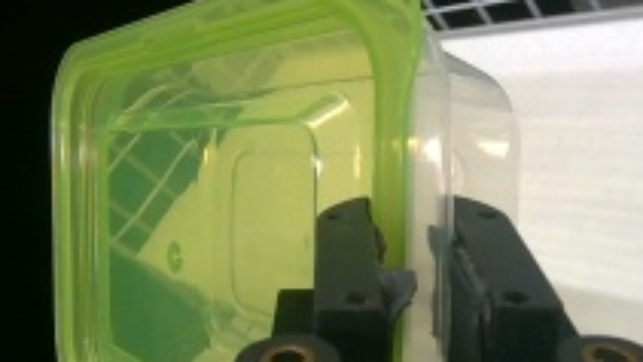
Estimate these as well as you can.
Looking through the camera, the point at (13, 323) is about 113.7 centimeters away.
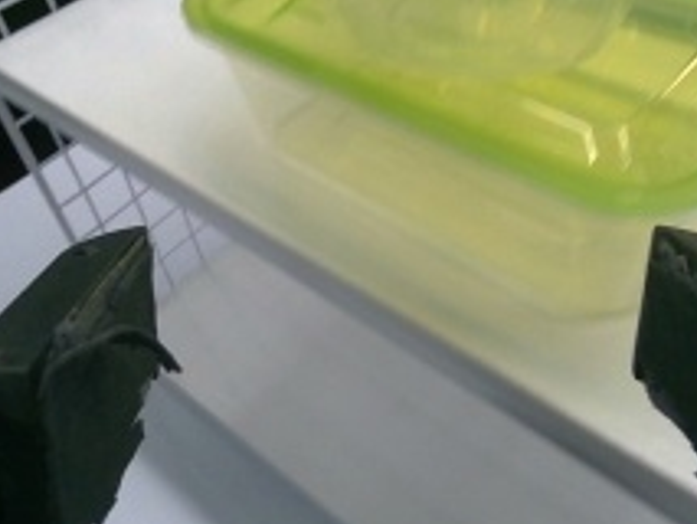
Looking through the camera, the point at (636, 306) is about 16.7 centimeters away.
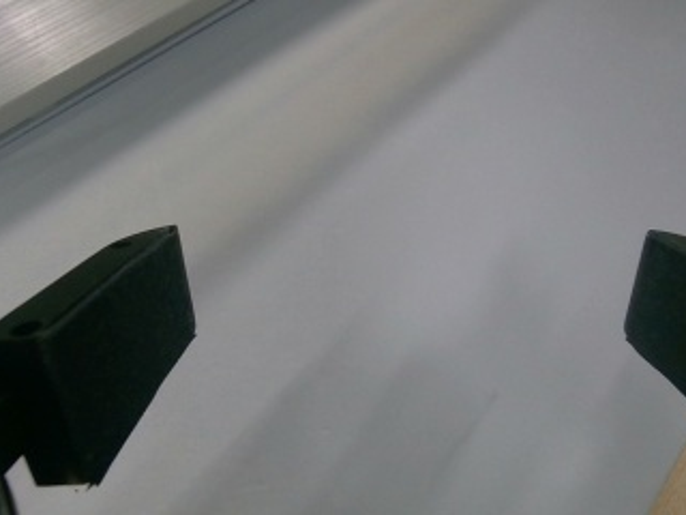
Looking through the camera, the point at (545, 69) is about 19.7 centimeters away.
